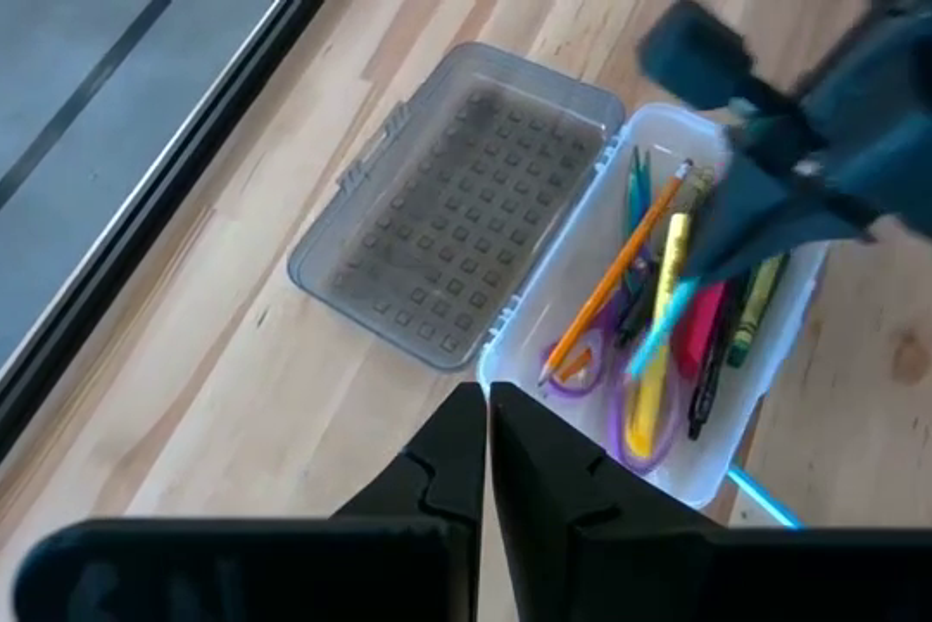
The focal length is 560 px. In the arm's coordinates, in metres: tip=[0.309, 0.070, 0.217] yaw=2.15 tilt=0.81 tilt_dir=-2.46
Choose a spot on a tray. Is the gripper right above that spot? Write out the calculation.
Tray: at (732, 398)
Where the gripper would land: (508, 527)
Gap right in the picture ~ 0.130 m
Gap up in the picture ~ 0.065 m
Picture right, in the arm's axes = (cos(yaw), sin(yaw)) = (cos(2.15), sin(2.15)) = (-0.547, 0.837)
Picture up, in the arm's axes = (-sin(yaw), cos(yaw)) = (-0.837, -0.547)
Move = gap right * picture right + gap up * picture up = 0.130 * (-0.547, 0.837) + 0.065 * (-0.837, -0.547) = (-0.126, 0.073) m
New position = tip + move = (0.309, 0.070) + (-0.126, 0.073) = (0.183, 0.143) m
Length of the move = sqrt((-0.126)**2 + 0.073**2) = 0.146 m
Lined up (within 0.02 m)? 0.146 >= 0.02, so no
